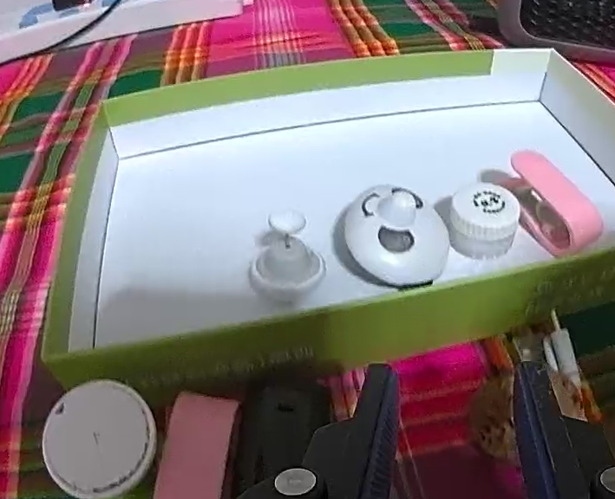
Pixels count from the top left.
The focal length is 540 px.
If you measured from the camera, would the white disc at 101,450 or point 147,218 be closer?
The white disc at 101,450
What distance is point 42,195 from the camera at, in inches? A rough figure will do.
10 in
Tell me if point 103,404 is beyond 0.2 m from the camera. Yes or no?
No
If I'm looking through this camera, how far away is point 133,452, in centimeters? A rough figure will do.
12 cm
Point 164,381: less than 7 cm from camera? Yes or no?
No
